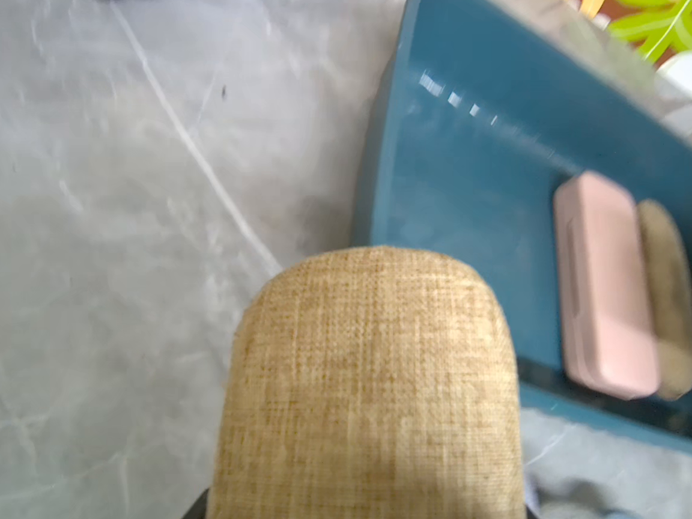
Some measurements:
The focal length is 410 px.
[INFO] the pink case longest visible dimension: 0.17 meters
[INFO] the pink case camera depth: 0.29 meters
